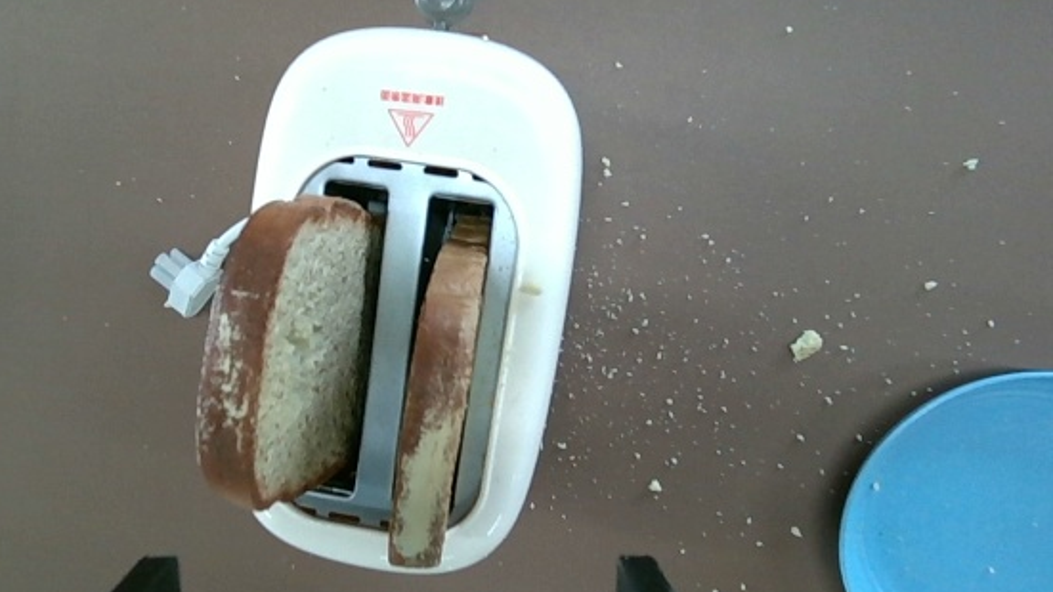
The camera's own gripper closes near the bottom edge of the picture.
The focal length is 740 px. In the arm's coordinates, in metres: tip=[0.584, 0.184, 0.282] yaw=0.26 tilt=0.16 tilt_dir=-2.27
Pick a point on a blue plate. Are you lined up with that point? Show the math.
Blue plate: pixel (948, 508)
Spot straight below the gripper: (441, 461)
Gap right in the picture ~ 0.265 m
Gap up in the picture ~ -0.118 m
Picture right, in the arm's axes = (cos(yaw), sin(yaw)) = (cos(0.26), sin(0.26)) = (0.966, 0.257)
Picture up, in the arm's axes = (-sin(yaw), cos(yaw)) = (-0.257, 0.966)
Move = gap right * picture right + gap up * picture up = 0.265 * (0.966, 0.257) + (-0.118) * (-0.257, 0.966) = (0.286, -0.046) m
Target = tip + move = (0.584, 0.184) + (0.286, -0.046) = (0.870, 0.138) m
Length of the move = sqrt(0.286**2 + (-0.046)**2) = 0.290 m
Lined up (within 0.02 m)? 0.290 >= 0.02, so no
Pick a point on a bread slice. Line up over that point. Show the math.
Bread slice: pixel (285, 346)
Spot straight below the gripper: (441, 461)
Gap right in the picture ~ -0.051 m
Gap up in the picture ~ 0.032 m
Picture right, in the arm's axes = (cos(yaw), sin(yaw)) = (cos(0.26), sin(0.26)) = (0.966, 0.257)
Picture up, in the arm's axes = (-sin(yaw), cos(yaw)) = (-0.257, 0.966)
Move = gap right * picture right + gap up * picture up = -0.051 * (0.966, 0.257) + 0.032 * (-0.257, 0.966) = (-0.057, 0.018) m
Target = tip + move = (0.584, 0.184) + (-0.057, 0.018) = (0.527, 0.202) m
Length of the move = sqrt((-0.057)**2 + 0.018**2) = 0.060 m
Lined up before moving (within 0.02 m)? 0.060 >= 0.02, so no
